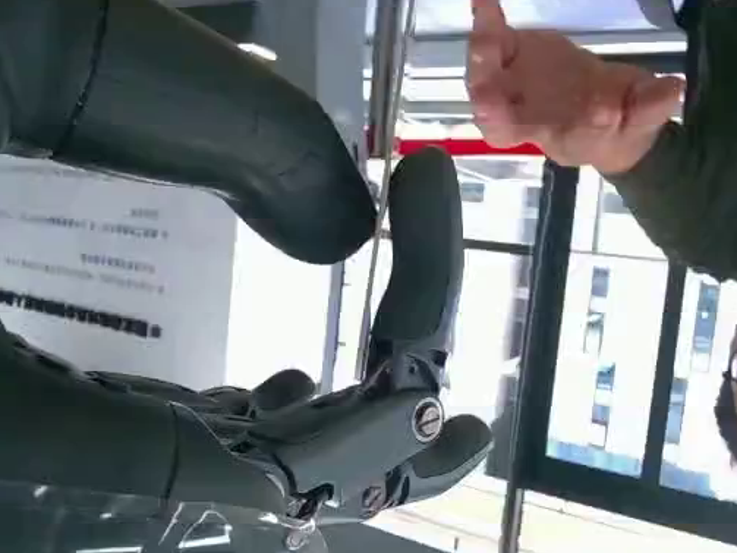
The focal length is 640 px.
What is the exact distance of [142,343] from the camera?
3.57 meters

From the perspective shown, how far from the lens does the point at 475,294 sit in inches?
151.54

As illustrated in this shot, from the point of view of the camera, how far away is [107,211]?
11.995 ft

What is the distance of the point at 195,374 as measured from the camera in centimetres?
343.3

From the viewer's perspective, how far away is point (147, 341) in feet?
11.68

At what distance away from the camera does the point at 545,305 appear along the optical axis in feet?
11.43

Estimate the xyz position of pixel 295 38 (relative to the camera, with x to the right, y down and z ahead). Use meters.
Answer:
(-0.156, -0.510, 1.357)

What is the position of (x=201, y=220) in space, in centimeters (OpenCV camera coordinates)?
(-88.9, -29.8, 340.6)

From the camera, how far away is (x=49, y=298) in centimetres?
386.4

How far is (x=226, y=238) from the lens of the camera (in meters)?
3.35

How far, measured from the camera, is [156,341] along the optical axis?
3534 mm
